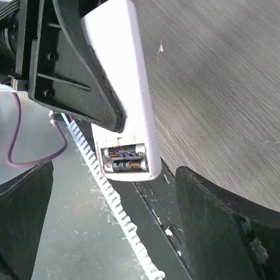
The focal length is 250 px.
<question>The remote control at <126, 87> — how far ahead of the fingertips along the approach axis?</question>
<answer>2.4 inches</answer>
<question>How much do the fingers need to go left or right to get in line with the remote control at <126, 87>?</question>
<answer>right: 0.3 inches</answer>
